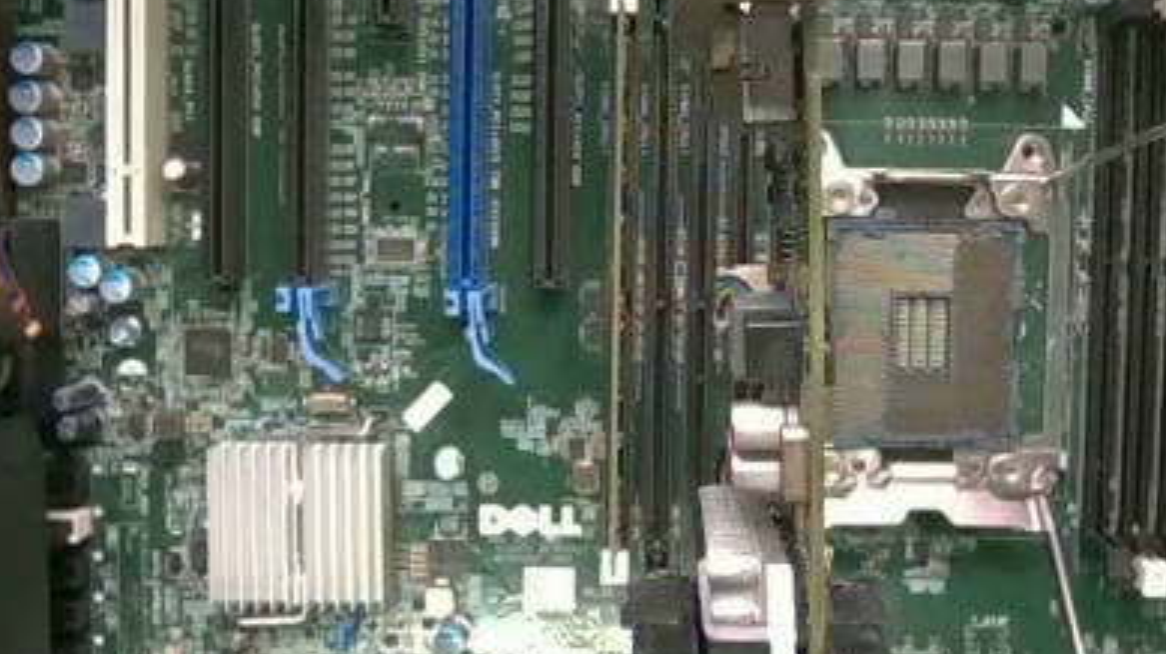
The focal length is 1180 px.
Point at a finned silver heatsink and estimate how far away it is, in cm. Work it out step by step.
Location: (292, 508)
Endpoints: (208, 525), (391, 525)
Apparent span = 391 - 208 = 183 px
True span: about 4.6 cm
Depth = focal length * true span / apparent span = 1180 * 4.6 / 183 = 29.7 cm
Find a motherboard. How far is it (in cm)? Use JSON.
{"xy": [427, 241], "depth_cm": 30.0}
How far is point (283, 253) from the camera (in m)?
0.298
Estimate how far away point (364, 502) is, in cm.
29.6
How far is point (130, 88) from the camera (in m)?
0.284
